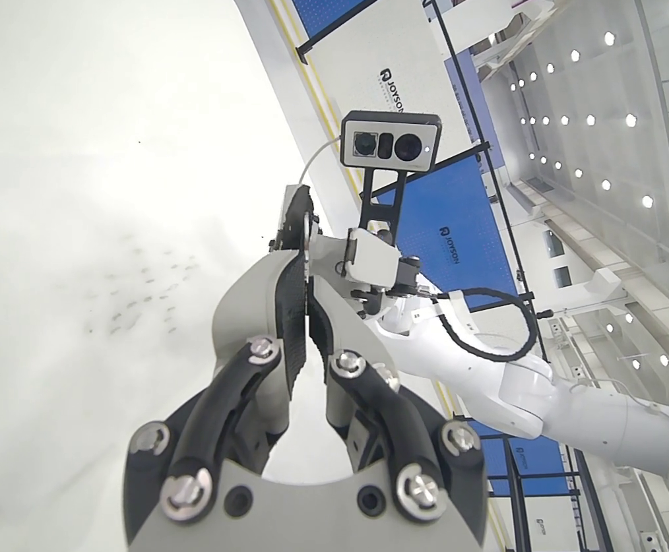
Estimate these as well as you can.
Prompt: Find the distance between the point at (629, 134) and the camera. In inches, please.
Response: roughly 176.6 in

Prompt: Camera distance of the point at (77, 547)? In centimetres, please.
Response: roughly 16.7 cm

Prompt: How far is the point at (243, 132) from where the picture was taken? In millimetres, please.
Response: roughly 446 mm

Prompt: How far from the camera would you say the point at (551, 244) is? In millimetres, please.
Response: roughly 5841 mm

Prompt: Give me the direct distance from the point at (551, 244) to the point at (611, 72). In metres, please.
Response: roughly 2.727 m

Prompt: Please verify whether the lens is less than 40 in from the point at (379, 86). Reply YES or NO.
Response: NO

